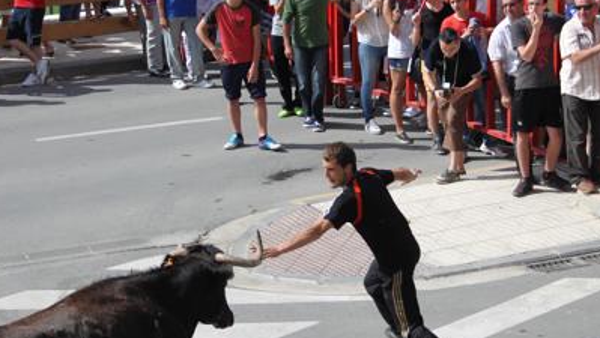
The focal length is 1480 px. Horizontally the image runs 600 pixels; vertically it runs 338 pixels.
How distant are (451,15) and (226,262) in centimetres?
751

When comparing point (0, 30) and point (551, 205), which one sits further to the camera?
point (0, 30)

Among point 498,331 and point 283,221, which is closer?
point 498,331

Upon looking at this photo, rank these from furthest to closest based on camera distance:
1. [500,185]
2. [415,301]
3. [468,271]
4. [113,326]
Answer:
[500,185], [468,271], [415,301], [113,326]

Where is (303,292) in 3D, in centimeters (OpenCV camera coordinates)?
(2, 99, 1186)

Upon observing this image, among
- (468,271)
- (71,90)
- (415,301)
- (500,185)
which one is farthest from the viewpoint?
(71,90)

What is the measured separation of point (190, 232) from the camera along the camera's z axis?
13.5m

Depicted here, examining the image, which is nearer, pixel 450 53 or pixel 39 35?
pixel 450 53

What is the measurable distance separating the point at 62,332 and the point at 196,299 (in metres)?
0.94

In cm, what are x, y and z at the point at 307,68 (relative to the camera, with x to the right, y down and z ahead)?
(9, -115, 1701)

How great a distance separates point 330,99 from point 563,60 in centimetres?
523

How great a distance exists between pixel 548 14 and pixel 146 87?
7246mm

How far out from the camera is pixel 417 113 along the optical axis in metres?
17.0

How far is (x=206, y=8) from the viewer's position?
19999 millimetres

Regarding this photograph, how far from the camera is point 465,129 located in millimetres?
15725

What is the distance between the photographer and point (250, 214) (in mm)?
13913

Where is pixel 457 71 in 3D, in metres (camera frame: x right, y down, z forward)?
(1.56, -0.97, 14.60)

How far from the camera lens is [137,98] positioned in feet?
62.7

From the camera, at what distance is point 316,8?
16.8 metres

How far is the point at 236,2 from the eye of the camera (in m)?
15.8

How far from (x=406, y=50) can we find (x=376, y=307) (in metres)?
5.98

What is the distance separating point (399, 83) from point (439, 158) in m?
1.10

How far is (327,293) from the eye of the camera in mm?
11791
